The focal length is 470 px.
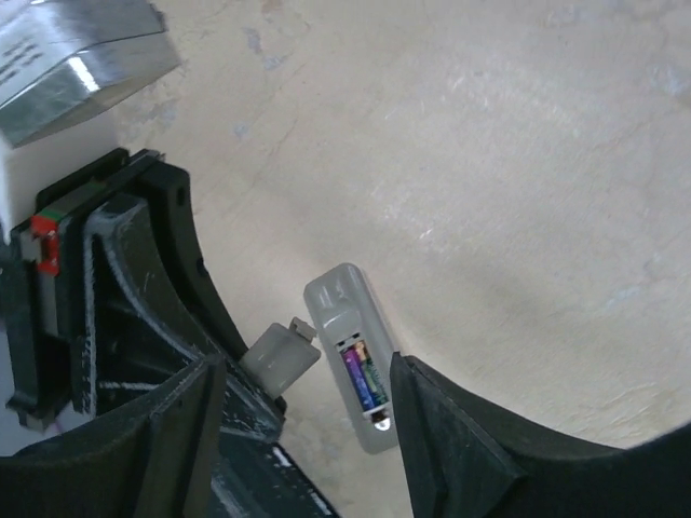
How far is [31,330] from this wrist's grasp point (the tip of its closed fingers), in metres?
0.093

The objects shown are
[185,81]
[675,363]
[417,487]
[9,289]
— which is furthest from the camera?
[185,81]

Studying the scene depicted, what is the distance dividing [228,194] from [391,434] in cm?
25.6

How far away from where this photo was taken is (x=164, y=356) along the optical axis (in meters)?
0.179

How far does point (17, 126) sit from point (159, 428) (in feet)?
0.294

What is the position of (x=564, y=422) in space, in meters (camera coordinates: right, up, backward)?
(0.130, -0.098, -0.286)

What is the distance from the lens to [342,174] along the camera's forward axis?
38.1 cm

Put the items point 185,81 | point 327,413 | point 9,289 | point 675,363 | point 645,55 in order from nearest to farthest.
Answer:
point 9,289, point 675,363, point 645,55, point 327,413, point 185,81

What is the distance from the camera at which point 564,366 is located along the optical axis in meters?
0.291

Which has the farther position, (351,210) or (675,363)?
(351,210)

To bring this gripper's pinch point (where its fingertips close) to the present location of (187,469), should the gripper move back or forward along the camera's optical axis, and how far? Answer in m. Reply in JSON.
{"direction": "back", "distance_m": 0.056}

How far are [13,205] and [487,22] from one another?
33.5 cm

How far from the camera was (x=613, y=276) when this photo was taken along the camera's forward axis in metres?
0.287

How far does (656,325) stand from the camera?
0.901 feet

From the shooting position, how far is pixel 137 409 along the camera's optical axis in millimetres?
88

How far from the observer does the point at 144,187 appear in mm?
166

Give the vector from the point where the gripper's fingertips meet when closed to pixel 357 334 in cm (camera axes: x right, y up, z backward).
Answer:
(2.0, -2.4, -18.2)

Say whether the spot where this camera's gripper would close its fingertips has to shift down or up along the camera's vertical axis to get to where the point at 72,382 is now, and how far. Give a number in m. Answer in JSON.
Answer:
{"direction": "down", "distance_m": 0.020}

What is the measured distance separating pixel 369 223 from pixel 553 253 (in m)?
0.129

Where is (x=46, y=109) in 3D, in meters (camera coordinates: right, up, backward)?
(-0.074, 0.037, -0.111)

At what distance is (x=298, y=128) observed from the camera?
1.339 feet

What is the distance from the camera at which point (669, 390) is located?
0.875 ft

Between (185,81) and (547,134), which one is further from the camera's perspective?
(185,81)

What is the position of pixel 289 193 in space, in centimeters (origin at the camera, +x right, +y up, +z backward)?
(-4.8, 5.6, -40.1)

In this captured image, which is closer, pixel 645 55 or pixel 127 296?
pixel 127 296

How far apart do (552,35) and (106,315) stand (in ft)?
1.074

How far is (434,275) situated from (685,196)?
0.150 meters
